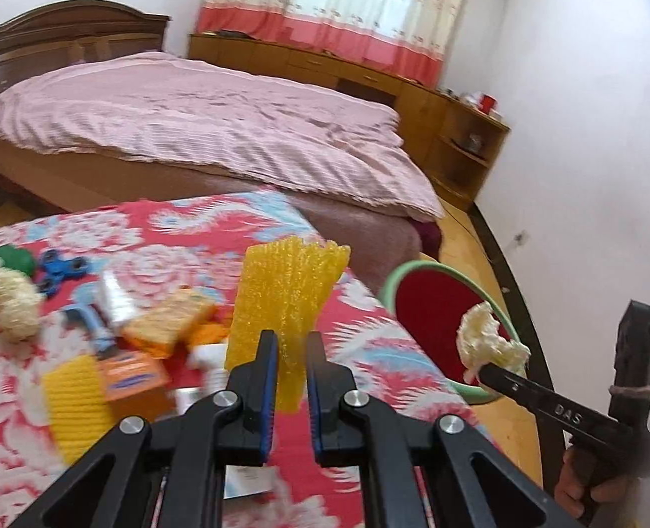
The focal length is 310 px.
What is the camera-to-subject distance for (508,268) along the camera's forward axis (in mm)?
1585

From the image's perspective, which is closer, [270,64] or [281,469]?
[281,469]

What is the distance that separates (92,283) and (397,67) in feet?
10.773

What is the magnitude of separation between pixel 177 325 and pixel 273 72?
3082 mm

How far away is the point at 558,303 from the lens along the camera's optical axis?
1099mm

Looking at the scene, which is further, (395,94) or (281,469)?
(395,94)

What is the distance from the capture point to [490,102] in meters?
2.141

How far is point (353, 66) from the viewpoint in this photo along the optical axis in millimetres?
2504

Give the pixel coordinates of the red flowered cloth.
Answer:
[24,450]

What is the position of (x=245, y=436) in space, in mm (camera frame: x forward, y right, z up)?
(64, -18, -42)

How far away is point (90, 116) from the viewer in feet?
2.453

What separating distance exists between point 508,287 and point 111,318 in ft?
5.918

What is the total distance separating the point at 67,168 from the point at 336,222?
0.913 m

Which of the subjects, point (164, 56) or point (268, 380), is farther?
point (164, 56)

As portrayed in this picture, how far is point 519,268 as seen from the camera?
1.482 m

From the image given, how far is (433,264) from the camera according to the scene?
484mm

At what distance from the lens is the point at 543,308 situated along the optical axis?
1192mm

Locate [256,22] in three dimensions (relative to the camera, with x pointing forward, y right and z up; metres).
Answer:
(2.398, -0.634, 2.495)
